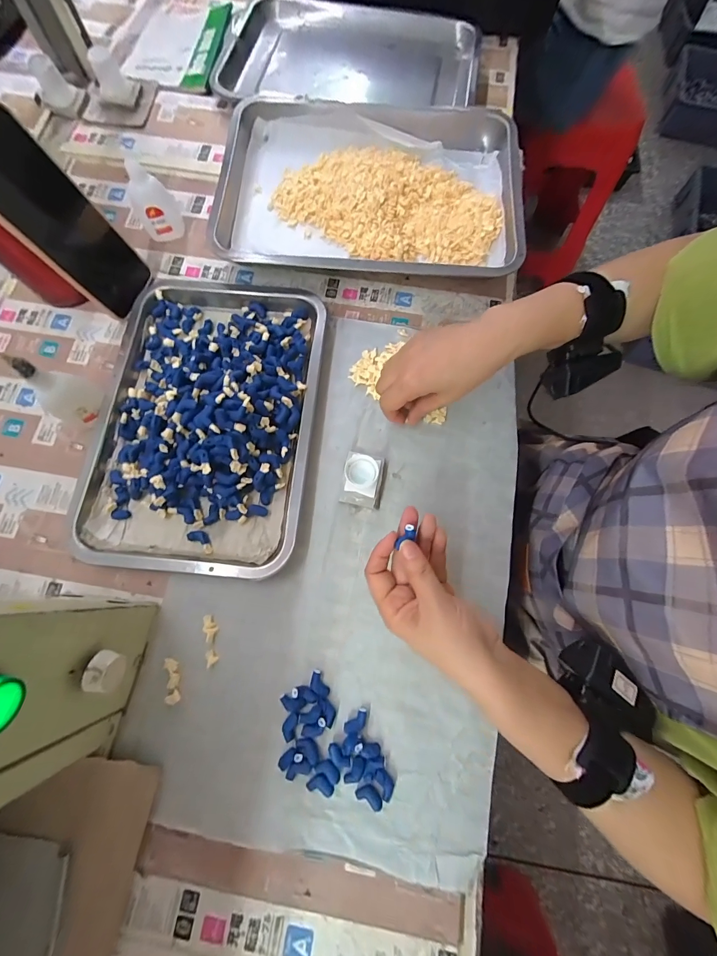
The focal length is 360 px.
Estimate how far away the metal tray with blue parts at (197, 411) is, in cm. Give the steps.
Edge pixels: (214, 283), (174, 572)
True size ≈ 28.8 cm
Size in the image = √((214 − 174)² + (572 − 283)²) = 292 px
Distance = focal length × true size / size in the image = 360 × 28.8 / 292 = 35.5 cm
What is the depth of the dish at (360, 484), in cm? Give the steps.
Edge pixels: (368, 455), (357, 506)
True size ≈ 5.1 cm
Size in the image = √((368 − 357)² + (506 − 455)²) = 52 px
Distance = focal length × true size / size in the image = 360 × 5.1 / 52 = 35.3 cm
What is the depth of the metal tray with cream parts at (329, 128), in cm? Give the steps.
Edge pixels: (217, 182), (522, 196)
True size ≈ 37.2 cm
Size in the image = √((522 − 217)² + (196 − 182)²) = 305 px
Distance = focal length × true size / size in the image = 360 × 37.2 / 305 = 43.9 cm
